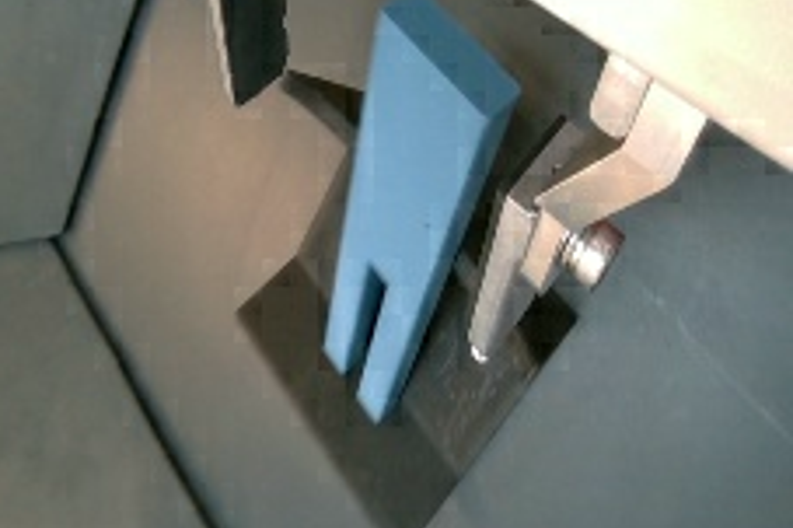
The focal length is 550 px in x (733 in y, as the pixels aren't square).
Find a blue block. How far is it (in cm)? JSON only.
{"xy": [438, 106], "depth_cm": 14.5}
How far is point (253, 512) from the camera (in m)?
0.337
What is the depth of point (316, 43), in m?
0.283
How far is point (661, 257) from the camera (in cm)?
20.9
